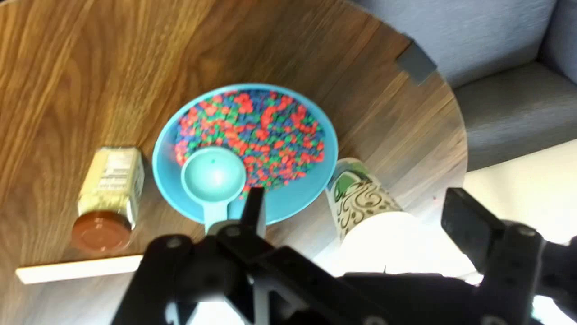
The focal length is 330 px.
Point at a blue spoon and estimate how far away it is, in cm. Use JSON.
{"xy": [214, 175], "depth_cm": 33.2}
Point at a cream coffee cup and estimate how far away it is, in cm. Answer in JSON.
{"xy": [360, 203], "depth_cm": 35.7}
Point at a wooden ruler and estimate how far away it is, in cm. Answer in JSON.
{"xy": [81, 269], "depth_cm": 44.7}
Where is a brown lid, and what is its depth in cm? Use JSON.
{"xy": [102, 232], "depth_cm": 27.4}
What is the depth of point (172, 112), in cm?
33.6
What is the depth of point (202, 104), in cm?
28.7
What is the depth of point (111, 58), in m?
0.290
